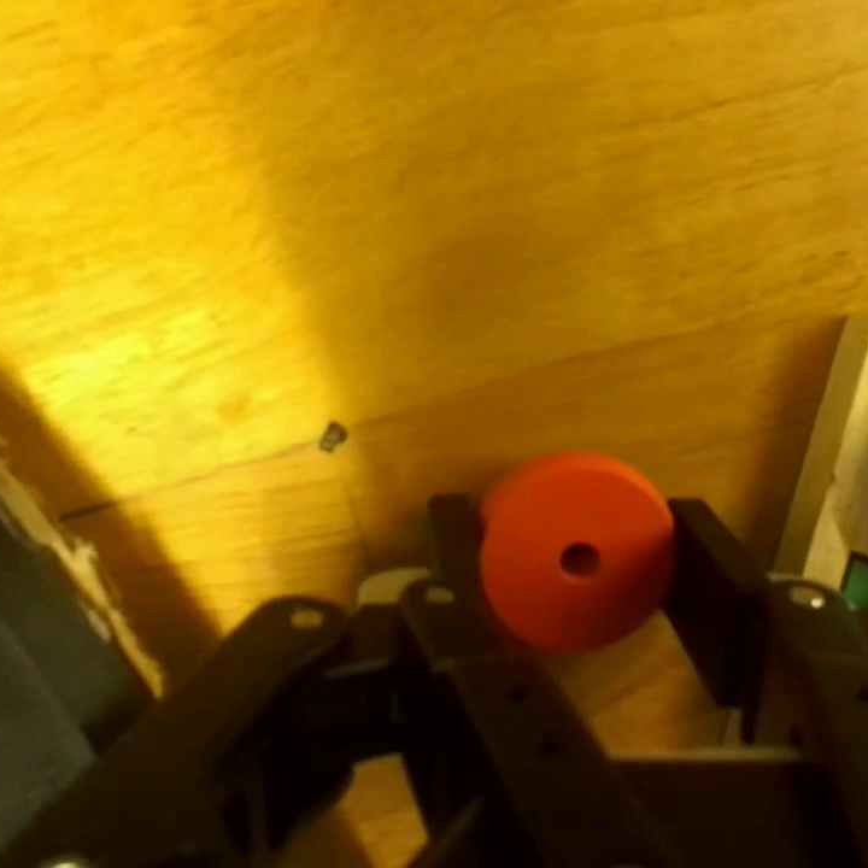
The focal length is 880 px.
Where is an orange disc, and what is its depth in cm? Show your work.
Pixel: (576, 514)
Opposite edges: (576, 453), (576, 650)
Size in the image = 650 - 453 = 197 px
True size ~ 3.6 cm
Distance from the camera = focal length * true size / size in the image = 880 * 3.6 / 197 = 16.1 cm
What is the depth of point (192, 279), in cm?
16.6
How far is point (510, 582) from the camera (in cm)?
15.8
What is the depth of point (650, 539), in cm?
15.7
